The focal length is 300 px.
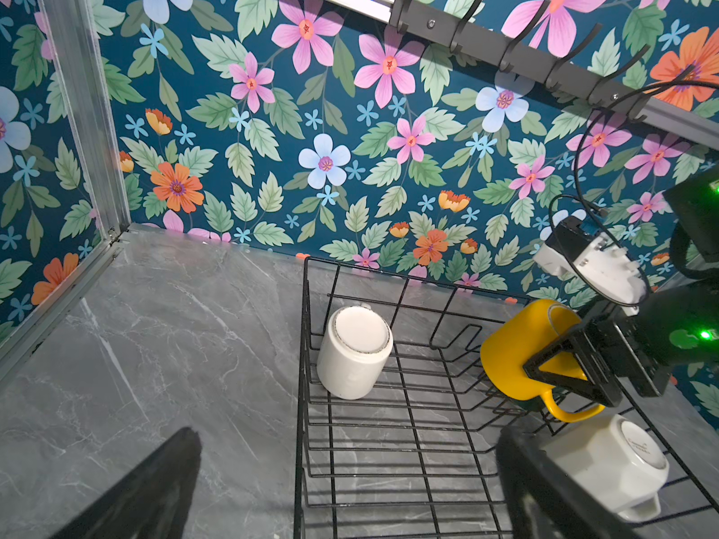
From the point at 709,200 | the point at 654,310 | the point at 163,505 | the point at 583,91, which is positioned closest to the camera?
the point at 163,505

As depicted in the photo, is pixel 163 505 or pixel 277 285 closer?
pixel 163 505

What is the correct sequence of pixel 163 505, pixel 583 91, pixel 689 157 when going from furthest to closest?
pixel 689 157, pixel 583 91, pixel 163 505

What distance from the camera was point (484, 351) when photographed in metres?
0.39

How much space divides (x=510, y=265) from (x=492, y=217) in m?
0.14

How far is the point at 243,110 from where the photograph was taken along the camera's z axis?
46.8cm

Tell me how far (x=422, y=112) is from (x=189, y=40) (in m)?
0.35

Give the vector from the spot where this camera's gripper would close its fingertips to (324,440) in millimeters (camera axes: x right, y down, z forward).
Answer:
(-41, 141, 264)

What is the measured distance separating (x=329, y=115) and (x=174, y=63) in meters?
0.23

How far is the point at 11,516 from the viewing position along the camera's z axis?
0.24 meters

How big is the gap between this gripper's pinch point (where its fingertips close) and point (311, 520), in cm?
28.1

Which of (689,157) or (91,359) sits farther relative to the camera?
(689,157)

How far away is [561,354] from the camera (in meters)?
0.31

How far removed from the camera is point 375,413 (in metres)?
0.40

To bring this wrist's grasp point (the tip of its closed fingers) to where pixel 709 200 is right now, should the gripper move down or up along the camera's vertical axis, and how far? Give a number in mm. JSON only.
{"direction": "up", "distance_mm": 96}

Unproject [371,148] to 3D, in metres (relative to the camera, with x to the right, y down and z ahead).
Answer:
(0.019, -0.194, 0.516)

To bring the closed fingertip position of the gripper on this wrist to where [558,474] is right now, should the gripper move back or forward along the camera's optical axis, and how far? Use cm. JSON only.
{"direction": "back", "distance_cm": 2.3}

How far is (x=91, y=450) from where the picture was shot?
0.29 m

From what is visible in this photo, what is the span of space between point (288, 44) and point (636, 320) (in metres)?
0.51

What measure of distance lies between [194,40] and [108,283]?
0.35 metres

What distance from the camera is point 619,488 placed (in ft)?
1.04

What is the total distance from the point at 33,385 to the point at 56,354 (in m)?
0.04

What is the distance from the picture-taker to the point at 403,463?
0.37 meters

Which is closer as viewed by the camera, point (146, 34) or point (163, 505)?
point (163, 505)

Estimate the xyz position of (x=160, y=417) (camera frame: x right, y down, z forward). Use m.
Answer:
(-0.220, 0.153, 0.326)

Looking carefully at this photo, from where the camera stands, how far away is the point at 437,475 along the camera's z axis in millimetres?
366

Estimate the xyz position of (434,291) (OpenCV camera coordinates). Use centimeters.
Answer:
(15.9, 4.5, 65.2)
